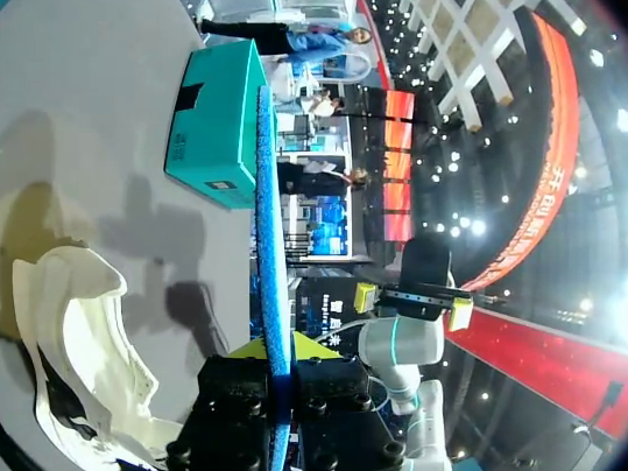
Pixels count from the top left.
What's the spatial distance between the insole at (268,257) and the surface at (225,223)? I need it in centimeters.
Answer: 65.4
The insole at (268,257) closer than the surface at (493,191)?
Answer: Yep
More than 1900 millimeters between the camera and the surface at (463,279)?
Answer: Yep
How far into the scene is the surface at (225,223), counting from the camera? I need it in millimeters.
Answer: 678
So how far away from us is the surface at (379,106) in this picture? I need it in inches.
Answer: 217.5
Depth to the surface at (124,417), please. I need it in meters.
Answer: 0.132
